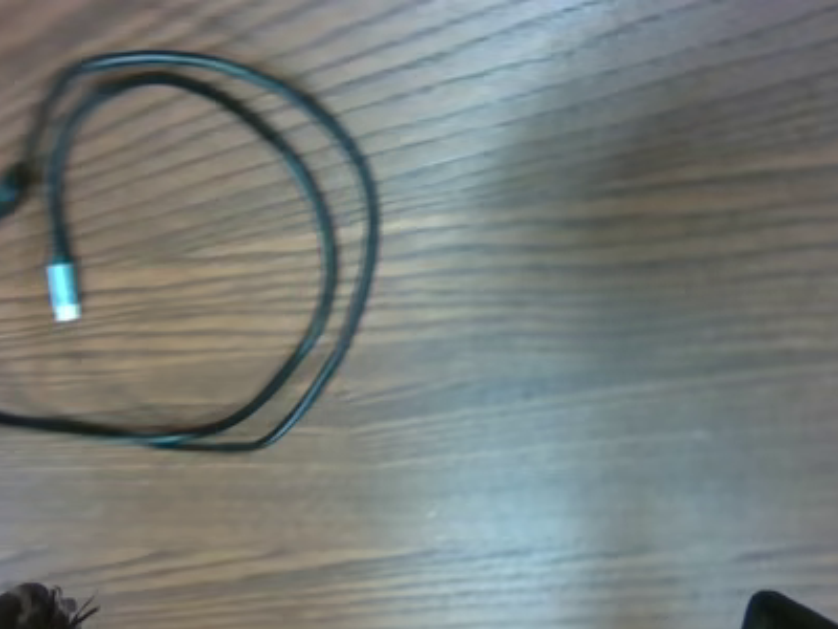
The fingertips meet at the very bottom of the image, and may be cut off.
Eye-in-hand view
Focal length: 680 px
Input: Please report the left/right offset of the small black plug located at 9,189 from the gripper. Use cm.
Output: left 18.5 centimeters
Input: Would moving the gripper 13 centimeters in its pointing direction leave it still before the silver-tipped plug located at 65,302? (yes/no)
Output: yes
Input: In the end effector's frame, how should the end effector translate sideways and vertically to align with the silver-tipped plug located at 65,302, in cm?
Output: left 16.6 centimeters / down 3.2 centimeters
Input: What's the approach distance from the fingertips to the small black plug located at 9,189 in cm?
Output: 24.3 centimeters
